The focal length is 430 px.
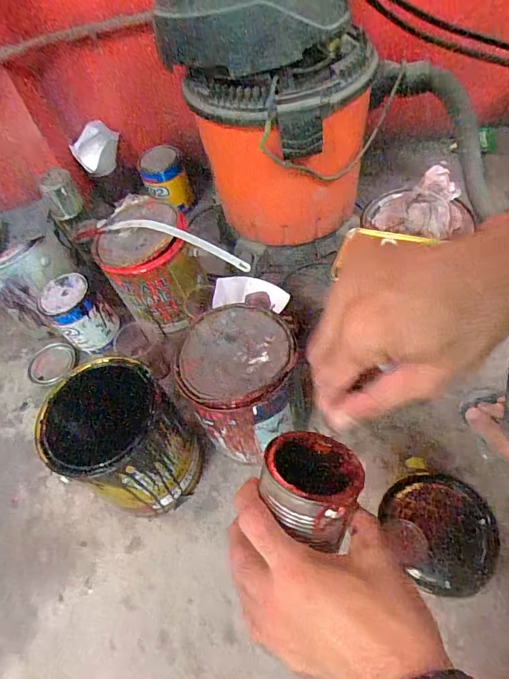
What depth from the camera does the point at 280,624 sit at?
0.864 ft

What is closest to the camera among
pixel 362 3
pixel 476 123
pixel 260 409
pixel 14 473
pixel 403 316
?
pixel 403 316

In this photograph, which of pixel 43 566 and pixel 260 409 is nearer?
pixel 260 409

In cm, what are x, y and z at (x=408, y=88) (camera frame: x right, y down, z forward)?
(27.2, -44.2, 75.1)

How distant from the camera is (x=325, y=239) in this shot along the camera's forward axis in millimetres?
830

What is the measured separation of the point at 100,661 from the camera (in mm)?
526

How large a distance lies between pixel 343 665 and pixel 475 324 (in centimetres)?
20.2

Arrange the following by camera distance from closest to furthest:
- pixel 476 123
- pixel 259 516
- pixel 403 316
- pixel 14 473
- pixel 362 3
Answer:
pixel 403 316, pixel 259 516, pixel 362 3, pixel 14 473, pixel 476 123

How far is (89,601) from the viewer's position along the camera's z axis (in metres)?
0.567

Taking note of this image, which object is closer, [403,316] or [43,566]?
[403,316]

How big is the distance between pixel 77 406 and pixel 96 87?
69.7 centimetres

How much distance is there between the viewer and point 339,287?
0.782 ft

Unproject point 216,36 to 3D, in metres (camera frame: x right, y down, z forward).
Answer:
(-0.048, -0.379, 0.533)

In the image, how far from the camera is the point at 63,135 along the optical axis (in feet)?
2.917

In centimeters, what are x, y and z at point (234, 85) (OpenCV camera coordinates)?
(-2.7, -35.1, 59.0)

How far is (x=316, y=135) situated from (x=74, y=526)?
0.667 m

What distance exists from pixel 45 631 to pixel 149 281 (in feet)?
1.619

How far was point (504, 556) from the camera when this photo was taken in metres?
0.543

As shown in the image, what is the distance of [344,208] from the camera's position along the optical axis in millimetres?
800

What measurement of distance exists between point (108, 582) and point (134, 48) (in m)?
0.898

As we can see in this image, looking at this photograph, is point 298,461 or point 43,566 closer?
point 298,461

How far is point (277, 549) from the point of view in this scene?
0.272 meters

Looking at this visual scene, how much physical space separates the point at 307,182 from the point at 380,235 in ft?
0.682
